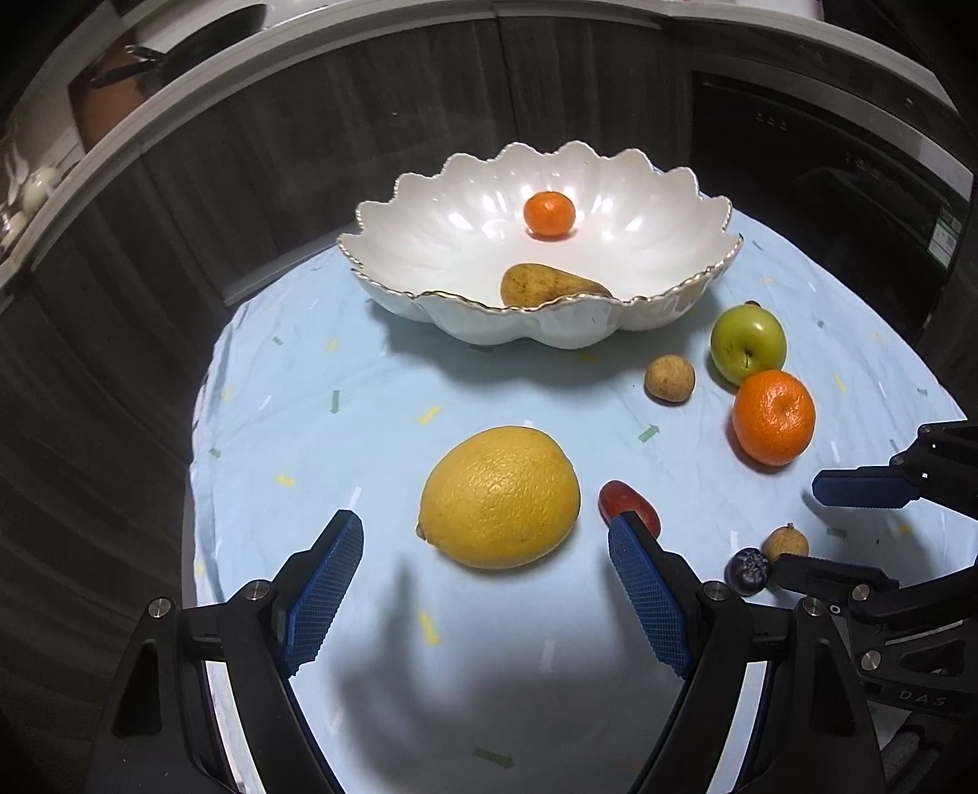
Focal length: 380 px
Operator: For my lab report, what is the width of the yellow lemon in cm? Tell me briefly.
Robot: Best guess: 5.8 cm.
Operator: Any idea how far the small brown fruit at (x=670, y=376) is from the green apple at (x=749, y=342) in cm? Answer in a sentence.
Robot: It comes to 5.0 cm.
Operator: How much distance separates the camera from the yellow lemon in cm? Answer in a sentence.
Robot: It's about 12.2 cm away.
